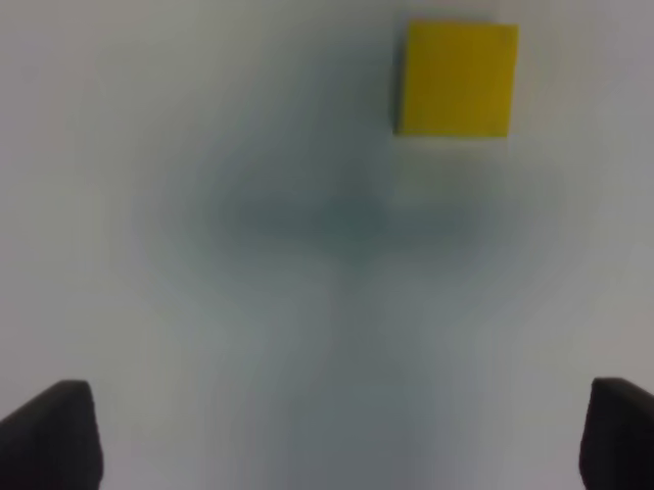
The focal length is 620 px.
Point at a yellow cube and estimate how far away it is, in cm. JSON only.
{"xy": [460, 65], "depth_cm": 24.4}
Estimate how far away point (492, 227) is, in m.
0.28
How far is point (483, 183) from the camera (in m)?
0.28
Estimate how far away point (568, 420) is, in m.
0.29
